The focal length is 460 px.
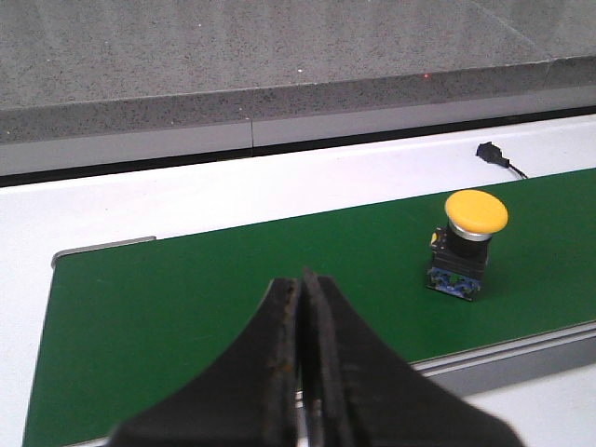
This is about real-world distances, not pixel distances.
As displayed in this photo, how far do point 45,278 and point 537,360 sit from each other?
42.1 centimetres

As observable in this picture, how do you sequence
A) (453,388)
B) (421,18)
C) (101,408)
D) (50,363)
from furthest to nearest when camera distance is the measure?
(421,18)
(453,388)
(50,363)
(101,408)

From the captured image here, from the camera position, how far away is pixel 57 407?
0.274m

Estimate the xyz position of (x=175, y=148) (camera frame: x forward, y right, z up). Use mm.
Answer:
(548, -148, 65)

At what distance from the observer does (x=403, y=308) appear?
326mm

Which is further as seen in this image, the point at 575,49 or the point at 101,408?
the point at 575,49

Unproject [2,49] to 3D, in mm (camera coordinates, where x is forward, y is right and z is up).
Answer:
(562, -362, 187)

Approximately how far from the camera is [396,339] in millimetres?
308

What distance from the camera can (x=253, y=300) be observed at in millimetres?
331

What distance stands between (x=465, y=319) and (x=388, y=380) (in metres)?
0.274

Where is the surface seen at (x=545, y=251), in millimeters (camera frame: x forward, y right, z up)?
(366, 196, -39)

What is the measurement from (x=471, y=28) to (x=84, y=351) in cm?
60.5

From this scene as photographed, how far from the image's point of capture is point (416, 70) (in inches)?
21.18

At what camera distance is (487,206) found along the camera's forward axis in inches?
11.71

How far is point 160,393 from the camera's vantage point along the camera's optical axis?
28.1 cm

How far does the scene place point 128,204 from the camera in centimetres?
50.3

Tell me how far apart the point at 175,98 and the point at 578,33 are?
54.1 centimetres

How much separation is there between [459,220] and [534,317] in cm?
9.6

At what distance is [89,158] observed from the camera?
53.3 centimetres

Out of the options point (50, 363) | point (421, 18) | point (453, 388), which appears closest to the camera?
point (50, 363)

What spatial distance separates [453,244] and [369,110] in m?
0.294

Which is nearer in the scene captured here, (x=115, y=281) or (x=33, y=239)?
(x=115, y=281)

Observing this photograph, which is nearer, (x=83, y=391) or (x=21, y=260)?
(x=83, y=391)
